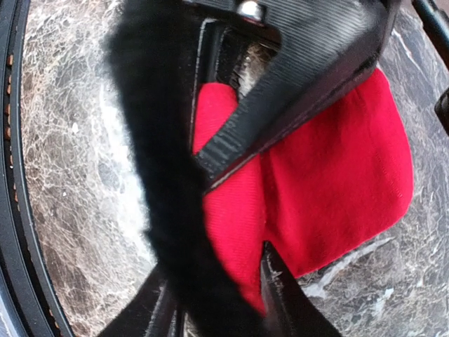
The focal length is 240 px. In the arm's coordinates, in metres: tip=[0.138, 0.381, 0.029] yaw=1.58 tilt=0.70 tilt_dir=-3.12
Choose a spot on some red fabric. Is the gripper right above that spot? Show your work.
Red fabric: at (330, 187)
Where the gripper would land: (220, 254)
Error right in the picture ≈ 0.045 m
Error up in the picture ≈ 0.024 m
Picture right, in the arm's axes = (cos(yaw), sin(yaw)) = (cos(1.58), sin(1.58)) = (-0.009, 1.000)
Picture up, in the arm's axes = (-sin(yaw), cos(yaw)) = (-1.000, -0.009)
Move = error right × picture right + error up × picture up = 0.045 × (-0.009, 1.000) + 0.024 × (-1.000, -0.009) = (-0.024, 0.045) m
Goal = tip + move = (0.138, 0.381) + (-0.024, 0.045) = (0.114, 0.426) m
Distance to move = √((-0.024)² + 0.045²) = 0.051 m
Lined up (within 0.02 m)? 0.051 ≥ 0.02, so no
